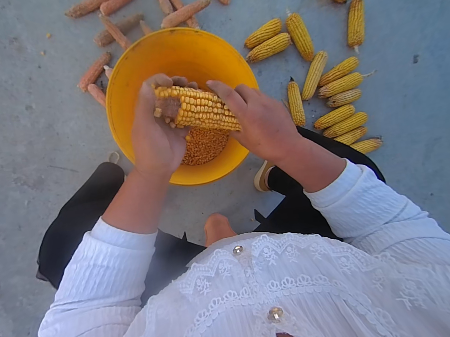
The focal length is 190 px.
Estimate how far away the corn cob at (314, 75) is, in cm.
72.7
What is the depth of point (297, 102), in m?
0.714
